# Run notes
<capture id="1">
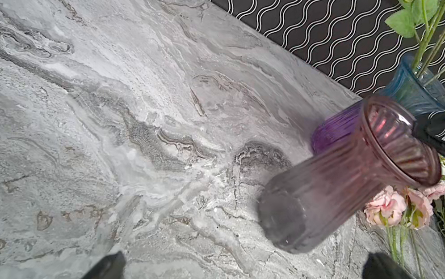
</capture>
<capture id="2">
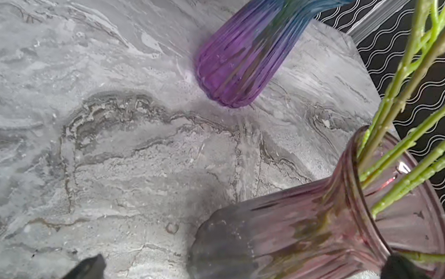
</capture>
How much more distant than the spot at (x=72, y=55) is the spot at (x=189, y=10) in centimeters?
14.8 cm
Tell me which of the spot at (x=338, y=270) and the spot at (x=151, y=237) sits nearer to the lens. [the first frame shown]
The spot at (x=151, y=237)
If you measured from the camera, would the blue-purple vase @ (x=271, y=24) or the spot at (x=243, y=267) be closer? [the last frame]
The spot at (x=243, y=267)
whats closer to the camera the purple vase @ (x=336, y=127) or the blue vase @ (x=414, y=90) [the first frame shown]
The blue vase
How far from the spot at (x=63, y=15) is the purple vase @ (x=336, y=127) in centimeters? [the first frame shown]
47.6 cm
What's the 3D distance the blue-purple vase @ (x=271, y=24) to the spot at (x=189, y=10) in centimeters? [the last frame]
20.7 cm
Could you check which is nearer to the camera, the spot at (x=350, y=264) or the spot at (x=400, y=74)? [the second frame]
The spot at (x=400, y=74)
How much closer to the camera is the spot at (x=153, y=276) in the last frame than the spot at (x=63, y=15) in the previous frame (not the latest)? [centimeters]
14.4 cm
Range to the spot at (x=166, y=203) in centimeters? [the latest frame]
33.4 cm
